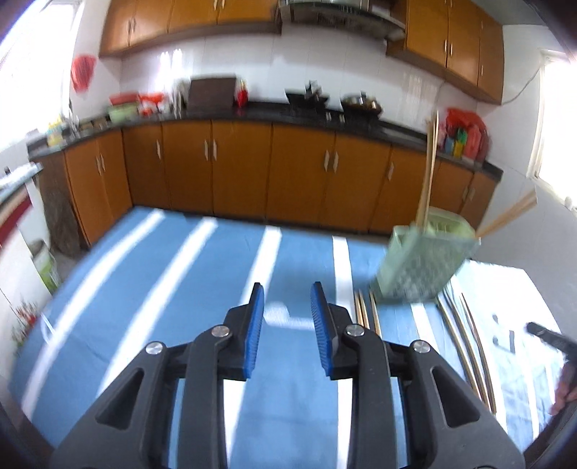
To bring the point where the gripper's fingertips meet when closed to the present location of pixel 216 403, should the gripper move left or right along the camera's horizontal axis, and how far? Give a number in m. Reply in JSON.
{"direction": "left", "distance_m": 0.019}

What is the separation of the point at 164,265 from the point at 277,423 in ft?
0.90

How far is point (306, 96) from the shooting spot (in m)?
1.17

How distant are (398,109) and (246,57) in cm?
132.3

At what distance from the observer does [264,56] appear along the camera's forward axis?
4.329 feet

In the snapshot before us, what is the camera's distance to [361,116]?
1.29m

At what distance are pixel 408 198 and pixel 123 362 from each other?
5.364ft

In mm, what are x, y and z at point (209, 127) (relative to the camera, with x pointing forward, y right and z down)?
(1163, -470, -647)

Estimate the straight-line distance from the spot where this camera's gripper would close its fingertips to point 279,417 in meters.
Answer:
0.15

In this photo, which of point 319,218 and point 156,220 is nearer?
point 156,220

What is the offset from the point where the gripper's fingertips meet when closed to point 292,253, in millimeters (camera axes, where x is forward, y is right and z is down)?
(246, 8, -4)

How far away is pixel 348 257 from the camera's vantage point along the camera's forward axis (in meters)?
0.39

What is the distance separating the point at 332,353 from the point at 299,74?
1.86m

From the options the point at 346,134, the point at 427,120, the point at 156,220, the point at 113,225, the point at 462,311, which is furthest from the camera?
the point at 427,120

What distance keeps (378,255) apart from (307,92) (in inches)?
46.60

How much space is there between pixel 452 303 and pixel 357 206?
3.901 feet

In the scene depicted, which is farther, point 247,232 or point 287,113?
point 287,113

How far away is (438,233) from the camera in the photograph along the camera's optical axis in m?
0.22

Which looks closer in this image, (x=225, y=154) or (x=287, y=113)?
(x=225, y=154)

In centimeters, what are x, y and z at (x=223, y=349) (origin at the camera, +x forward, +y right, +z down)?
(7.0, -2.3, 4.1)

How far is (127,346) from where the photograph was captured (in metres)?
0.19

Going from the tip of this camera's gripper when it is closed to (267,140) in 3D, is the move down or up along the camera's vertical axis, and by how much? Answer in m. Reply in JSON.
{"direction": "up", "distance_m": 0.588}

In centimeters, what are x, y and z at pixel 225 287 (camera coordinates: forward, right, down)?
(29.8, -8.8, 7.4)

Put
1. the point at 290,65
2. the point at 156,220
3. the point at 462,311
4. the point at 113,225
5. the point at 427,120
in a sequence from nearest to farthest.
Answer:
the point at 462,311, the point at 156,220, the point at 113,225, the point at 290,65, the point at 427,120

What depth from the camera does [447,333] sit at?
0.25 m

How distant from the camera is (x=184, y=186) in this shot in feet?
4.55

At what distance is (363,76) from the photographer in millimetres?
1368
